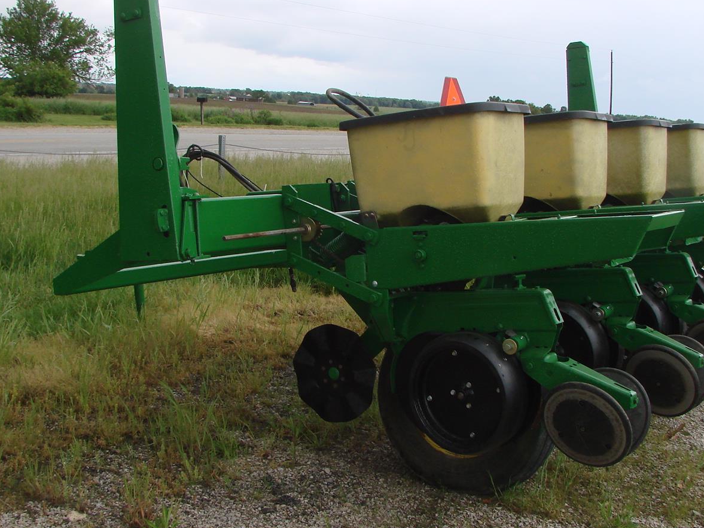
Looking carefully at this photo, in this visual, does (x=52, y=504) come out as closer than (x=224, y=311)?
Yes

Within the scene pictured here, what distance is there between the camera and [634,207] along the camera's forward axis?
12.6 ft

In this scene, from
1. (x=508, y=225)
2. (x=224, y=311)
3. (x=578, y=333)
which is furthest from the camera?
(x=224, y=311)

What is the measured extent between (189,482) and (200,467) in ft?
0.36

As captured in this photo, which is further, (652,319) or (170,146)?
(652,319)

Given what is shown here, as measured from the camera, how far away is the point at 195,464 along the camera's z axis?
3.80 metres

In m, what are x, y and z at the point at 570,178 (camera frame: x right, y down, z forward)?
(1.12, -0.44, 4.05)

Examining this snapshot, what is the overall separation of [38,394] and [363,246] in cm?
206

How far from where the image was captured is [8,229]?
7362 mm

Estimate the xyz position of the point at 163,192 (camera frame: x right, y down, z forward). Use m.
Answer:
(-0.80, -0.30, 3.39)

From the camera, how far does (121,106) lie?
3.45 m

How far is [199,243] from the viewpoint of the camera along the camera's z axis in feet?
11.6

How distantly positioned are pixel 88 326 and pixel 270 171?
6.95 meters

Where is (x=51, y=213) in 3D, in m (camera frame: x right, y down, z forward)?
(-3.06, -0.51, 8.19)

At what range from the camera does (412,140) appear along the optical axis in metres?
3.28

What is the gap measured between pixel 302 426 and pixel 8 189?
6616 millimetres

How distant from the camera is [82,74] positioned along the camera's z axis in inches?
1948

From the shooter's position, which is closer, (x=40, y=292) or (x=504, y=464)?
(x=504, y=464)

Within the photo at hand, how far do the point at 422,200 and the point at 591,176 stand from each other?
1268 mm

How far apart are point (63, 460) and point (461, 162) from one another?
2257mm

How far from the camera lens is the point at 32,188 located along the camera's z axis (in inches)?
371

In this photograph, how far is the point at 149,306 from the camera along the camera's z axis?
5957mm

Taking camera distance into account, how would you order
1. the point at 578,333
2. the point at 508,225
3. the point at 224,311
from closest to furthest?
1. the point at 508,225
2. the point at 578,333
3. the point at 224,311
